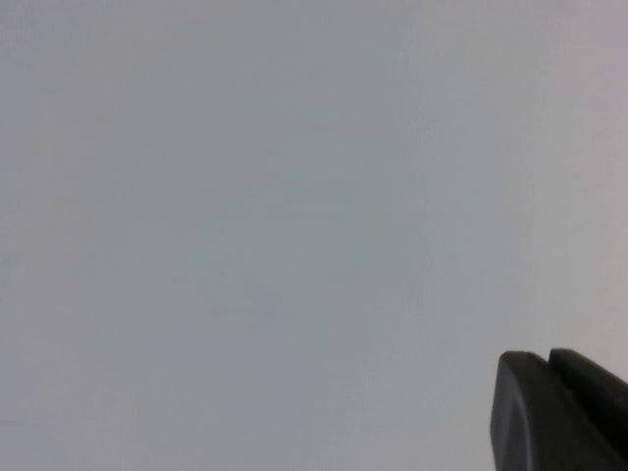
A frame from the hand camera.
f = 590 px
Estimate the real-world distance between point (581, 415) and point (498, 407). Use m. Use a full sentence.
Measured point to point, point (581, 415) and point (498, 407) are 0.023 meters apart.

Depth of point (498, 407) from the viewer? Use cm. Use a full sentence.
The camera sees point (498, 407) at a depth of 11.0 centimeters.

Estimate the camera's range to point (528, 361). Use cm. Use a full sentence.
Point (528, 361) appears at a camera distance of 10.4 centimeters.

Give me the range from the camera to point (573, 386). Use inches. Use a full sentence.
The distance from the camera to point (573, 386) is 3.8 inches.

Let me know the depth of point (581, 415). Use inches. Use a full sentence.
The camera sees point (581, 415) at a depth of 3.4 inches.

